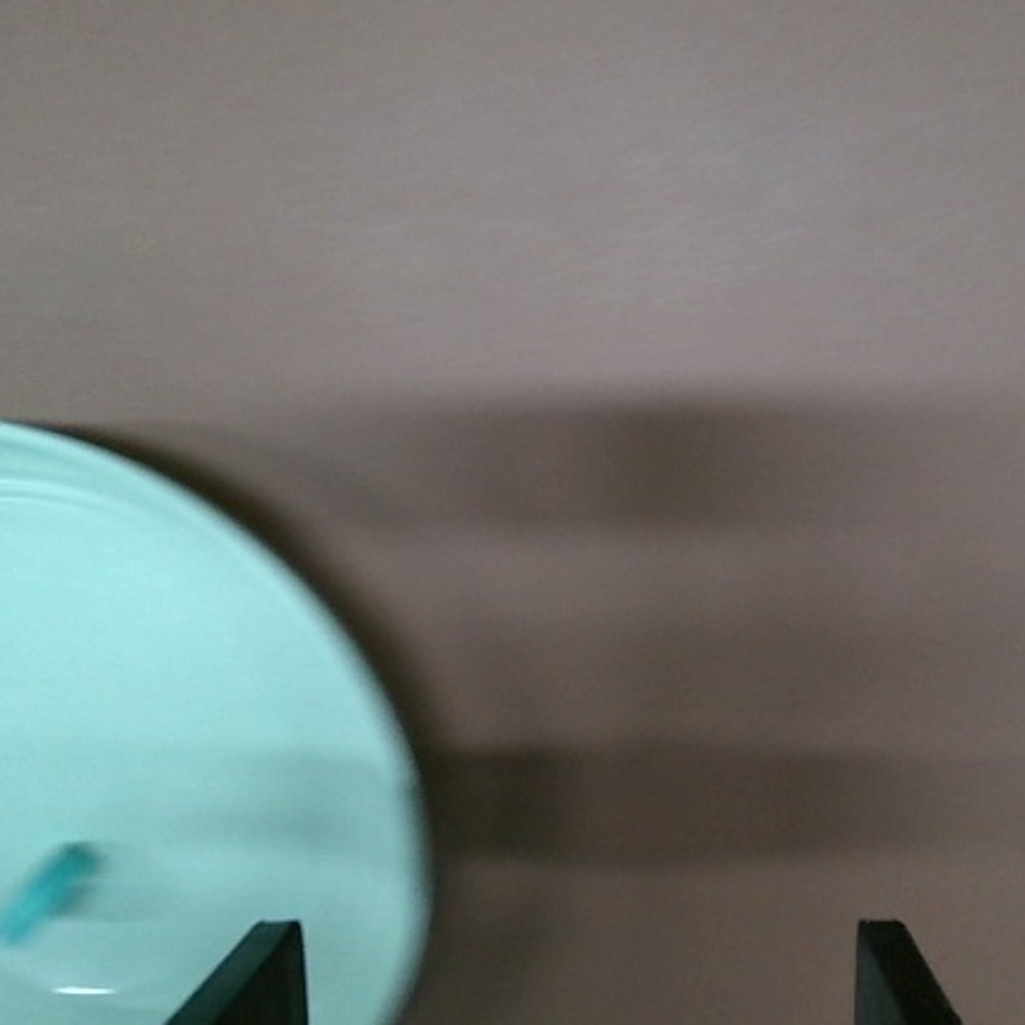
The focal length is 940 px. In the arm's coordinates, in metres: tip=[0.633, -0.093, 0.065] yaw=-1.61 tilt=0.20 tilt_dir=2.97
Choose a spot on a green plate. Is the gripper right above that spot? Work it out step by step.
Green plate: pixel (157, 725)
Going straight down, the gripper lands at: (608, 752)
Offset right in the image ~ -0.111 m
Offset up in the image ~ 0.012 m
Image right, in the arm's axes = (cos(yaw), sin(yaw)) = (cos(-1.61), sin(-1.61)) = (-0.039, -0.999)
Image up, in the arm's axes = (-sin(yaw), cos(yaw)) = (0.999, -0.039)
Move = offset right * image right + offset up * image up = -0.111 * (-0.039, -0.999) + 0.012 * (0.999, -0.039) = (0.016, 0.110) m
Target = tip + move = (0.633, -0.093) + (0.016, 0.110) = (0.649, 0.017) m
Length of the move = sqrt(0.016**2 + 0.110**2) = 0.111 m
Lined up (within 0.02 m)? 0.111 >= 0.02, so no
